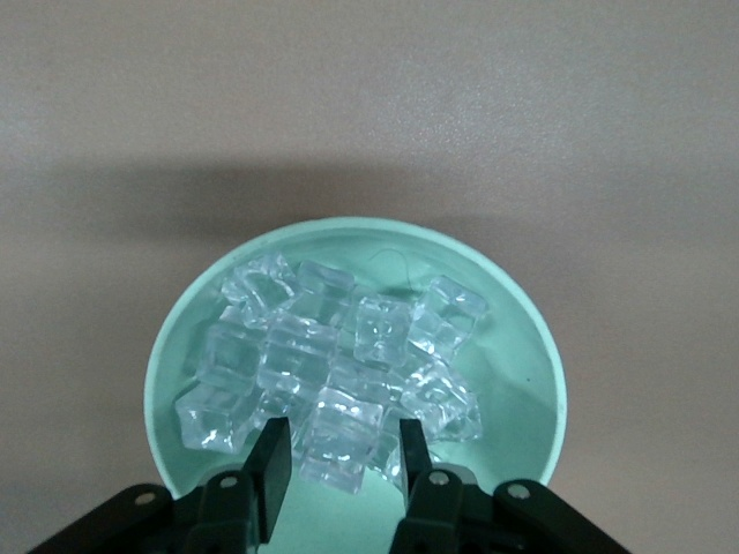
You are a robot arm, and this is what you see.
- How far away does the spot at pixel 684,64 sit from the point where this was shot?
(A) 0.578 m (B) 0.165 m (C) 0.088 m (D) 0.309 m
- B
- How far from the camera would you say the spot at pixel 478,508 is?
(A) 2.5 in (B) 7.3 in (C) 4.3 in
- C
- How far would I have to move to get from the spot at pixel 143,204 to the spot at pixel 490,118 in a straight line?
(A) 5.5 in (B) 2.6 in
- A
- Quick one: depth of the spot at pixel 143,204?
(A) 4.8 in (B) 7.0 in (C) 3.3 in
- B
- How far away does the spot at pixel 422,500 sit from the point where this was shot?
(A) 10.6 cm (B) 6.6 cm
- A
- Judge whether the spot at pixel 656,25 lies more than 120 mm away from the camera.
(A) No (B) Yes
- B
